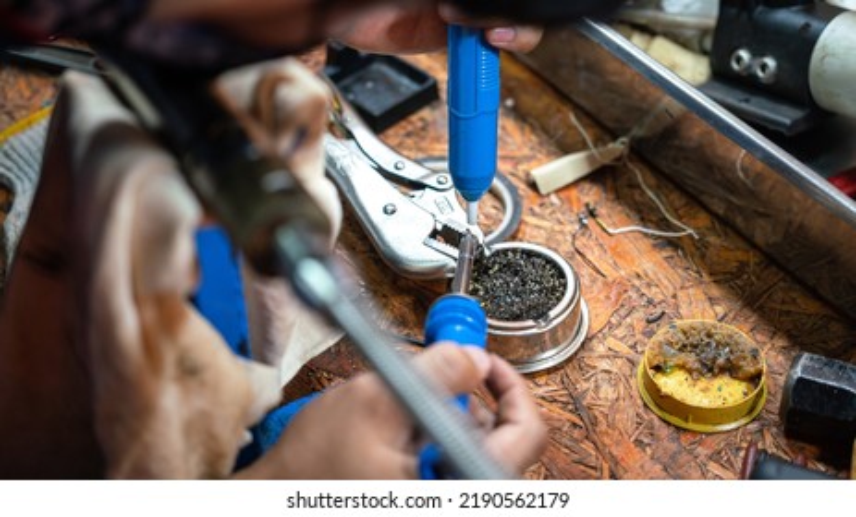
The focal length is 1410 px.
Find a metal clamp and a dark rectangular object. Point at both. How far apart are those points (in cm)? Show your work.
Metal clamp: at (403, 198), depth ~ 73.0 cm
Dark rectangular object: at (379, 85), depth ~ 85.1 cm
Difference across the image ~ 7.5 cm
Depth difference = 85.1 - 73.0 = 12.1 cm
Distance = sqrt(difference across the image**2 + depth difference**2) = sqrt(7.5**2 + 12.1**2) = 14.2 cm
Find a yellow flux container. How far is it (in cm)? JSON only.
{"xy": [703, 375], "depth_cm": 67.4}
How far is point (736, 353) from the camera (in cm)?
67.5
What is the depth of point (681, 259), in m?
0.75
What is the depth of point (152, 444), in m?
0.50
